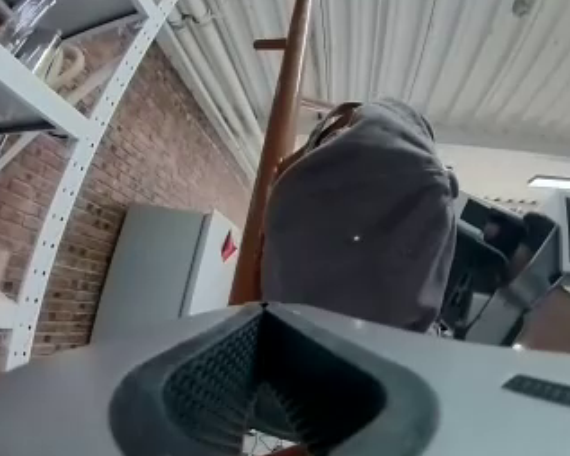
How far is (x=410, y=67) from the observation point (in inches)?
71.25

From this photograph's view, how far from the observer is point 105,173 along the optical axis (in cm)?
127.6

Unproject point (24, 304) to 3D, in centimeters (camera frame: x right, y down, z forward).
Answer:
(-50.8, 18.0, 40.9)

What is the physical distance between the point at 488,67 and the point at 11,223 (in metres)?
3.109

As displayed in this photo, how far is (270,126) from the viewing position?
0.274 meters

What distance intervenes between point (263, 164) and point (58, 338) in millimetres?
1555

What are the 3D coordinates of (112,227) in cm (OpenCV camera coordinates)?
(-98.9, 2.6, 140.0)

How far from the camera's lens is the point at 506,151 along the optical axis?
2.309 meters

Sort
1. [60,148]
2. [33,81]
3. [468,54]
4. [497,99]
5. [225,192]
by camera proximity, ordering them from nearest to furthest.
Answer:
[33,81]
[60,148]
[468,54]
[497,99]
[225,192]

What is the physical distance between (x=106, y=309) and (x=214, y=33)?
1.715 m

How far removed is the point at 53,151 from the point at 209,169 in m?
1.577

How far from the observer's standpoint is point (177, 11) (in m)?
1.168

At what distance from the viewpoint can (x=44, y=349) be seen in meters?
1.034

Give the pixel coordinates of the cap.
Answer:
[362,221]

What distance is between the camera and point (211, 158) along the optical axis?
97.62 inches

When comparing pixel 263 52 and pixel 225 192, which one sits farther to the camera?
pixel 225 192

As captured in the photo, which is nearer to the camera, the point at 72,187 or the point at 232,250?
the point at 72,187

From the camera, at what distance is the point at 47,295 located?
103.8cm
